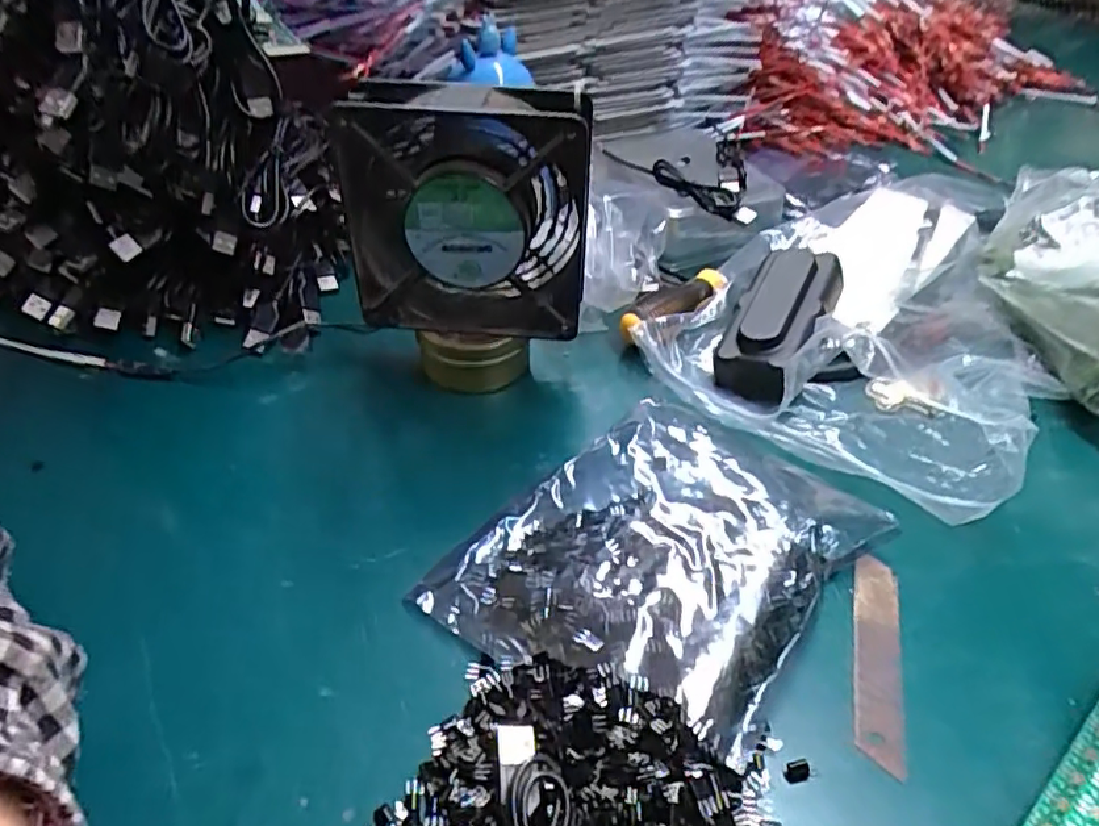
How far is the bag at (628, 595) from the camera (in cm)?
31.4
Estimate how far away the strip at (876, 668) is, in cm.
29.1
